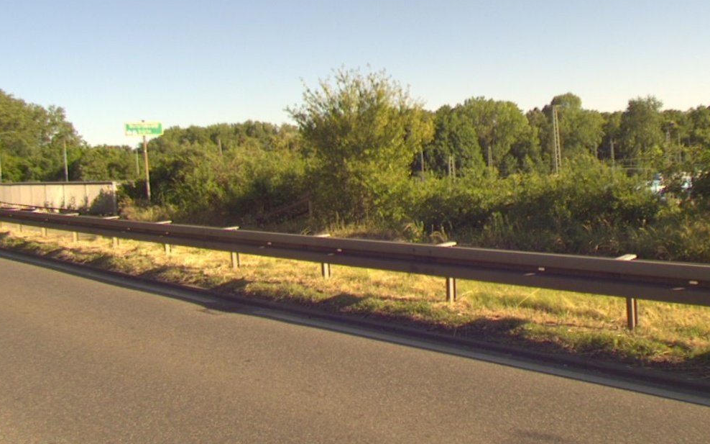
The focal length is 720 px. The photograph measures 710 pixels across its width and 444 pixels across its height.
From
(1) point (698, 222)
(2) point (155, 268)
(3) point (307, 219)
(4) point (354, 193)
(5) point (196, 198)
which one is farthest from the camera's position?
(5) point (196, 198)

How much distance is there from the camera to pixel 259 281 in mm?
9459

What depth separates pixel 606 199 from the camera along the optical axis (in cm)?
1035

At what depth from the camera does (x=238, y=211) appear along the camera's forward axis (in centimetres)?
1662

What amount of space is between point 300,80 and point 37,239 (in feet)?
23.0

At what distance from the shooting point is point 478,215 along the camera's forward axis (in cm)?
1207

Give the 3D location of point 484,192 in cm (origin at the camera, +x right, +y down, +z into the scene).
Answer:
(227, -50, 1235)

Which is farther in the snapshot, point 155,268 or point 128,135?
point 128,135

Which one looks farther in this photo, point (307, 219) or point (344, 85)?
point (307, 219)

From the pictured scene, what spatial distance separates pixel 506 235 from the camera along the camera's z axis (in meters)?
11.2

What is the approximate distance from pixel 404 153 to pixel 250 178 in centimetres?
511

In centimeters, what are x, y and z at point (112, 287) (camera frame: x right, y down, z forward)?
(-340, 89, 1048)

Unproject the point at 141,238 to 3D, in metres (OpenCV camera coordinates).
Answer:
(-3.33, 0.24, 11.59)

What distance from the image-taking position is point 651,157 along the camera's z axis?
423 inches

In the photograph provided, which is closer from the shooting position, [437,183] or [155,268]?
[155,268]

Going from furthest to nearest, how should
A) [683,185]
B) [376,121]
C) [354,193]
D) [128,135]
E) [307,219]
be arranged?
[128,135] → [307,219] → [354,193] → [376,121] → [683,185]

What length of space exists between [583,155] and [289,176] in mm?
6366

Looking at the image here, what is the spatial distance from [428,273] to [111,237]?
23.8 feet

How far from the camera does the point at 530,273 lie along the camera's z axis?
6223 millimetres

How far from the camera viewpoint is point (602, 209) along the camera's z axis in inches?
412

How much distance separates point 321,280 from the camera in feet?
30.1

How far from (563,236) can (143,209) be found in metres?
12.8

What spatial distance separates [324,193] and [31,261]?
18.3 ft
